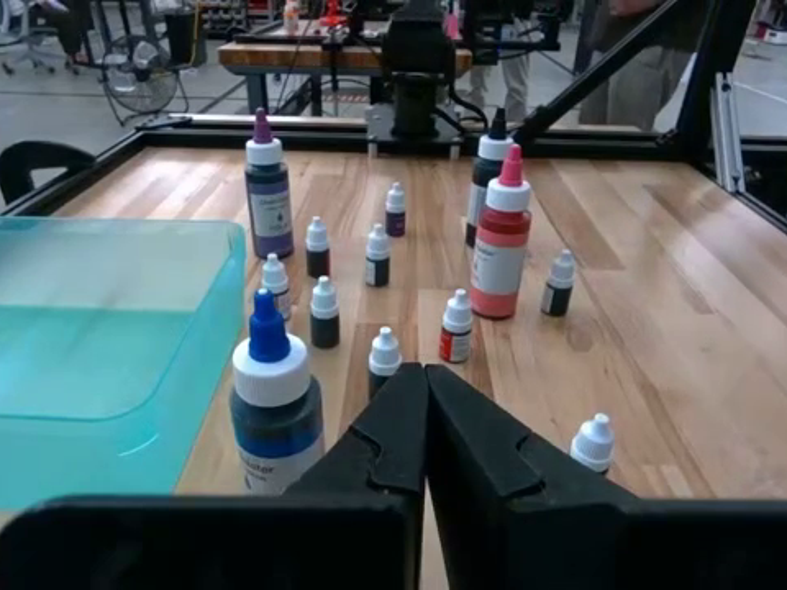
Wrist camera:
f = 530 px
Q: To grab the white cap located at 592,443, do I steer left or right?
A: right
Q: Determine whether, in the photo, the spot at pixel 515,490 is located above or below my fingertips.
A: below
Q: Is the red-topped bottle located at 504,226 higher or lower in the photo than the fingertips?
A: higher
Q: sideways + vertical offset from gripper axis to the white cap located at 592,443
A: right by 0.083 meters and down by 0.084 meters
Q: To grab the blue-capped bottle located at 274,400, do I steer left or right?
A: left
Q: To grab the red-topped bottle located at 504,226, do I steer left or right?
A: right
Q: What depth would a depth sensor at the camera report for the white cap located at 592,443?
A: approximately 0.235 meters
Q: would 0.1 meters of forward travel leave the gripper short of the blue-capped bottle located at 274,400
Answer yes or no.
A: no
